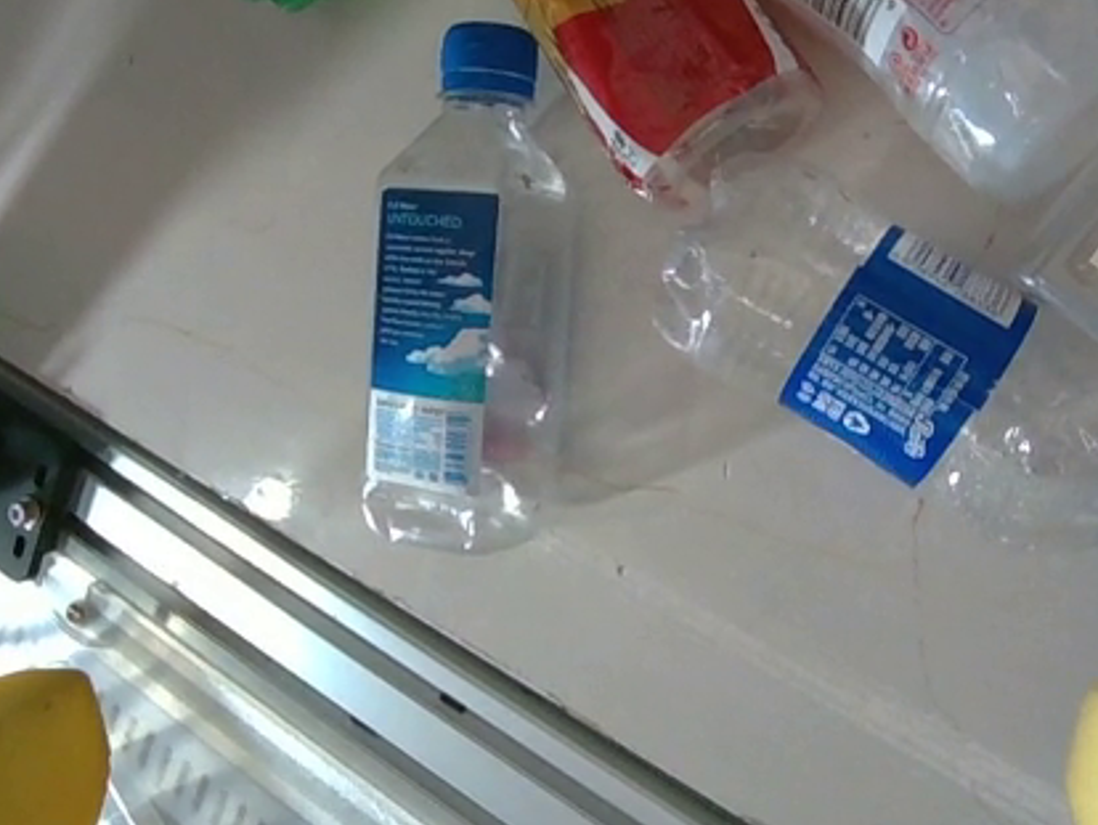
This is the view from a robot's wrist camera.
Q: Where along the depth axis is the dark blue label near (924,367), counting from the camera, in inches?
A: 9.7 inches
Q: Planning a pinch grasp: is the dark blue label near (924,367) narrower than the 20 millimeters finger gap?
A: no
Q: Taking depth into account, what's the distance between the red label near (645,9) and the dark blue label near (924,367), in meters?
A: 0.118 meters
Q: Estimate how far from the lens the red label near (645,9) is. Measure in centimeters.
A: 27.7 centimeters
